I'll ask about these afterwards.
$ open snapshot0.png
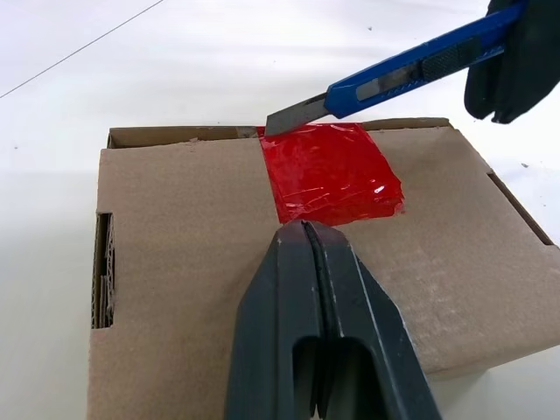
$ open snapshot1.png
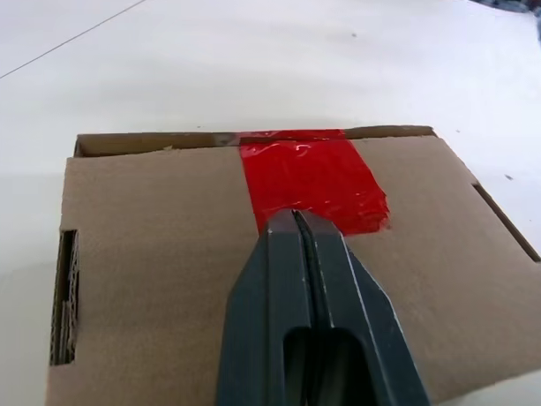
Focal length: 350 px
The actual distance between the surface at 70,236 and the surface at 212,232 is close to 39 millimetres.
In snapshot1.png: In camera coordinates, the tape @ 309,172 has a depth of 122 millimetres.
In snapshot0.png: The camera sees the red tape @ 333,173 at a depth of 124 millimetres.
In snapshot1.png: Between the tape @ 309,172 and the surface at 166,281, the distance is 60 millimetres.
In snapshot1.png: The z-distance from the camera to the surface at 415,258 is 110 millimetres.
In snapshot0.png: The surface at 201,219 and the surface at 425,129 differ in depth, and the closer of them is the surface at 201,219.
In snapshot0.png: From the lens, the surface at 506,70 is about 128 millimetres away.
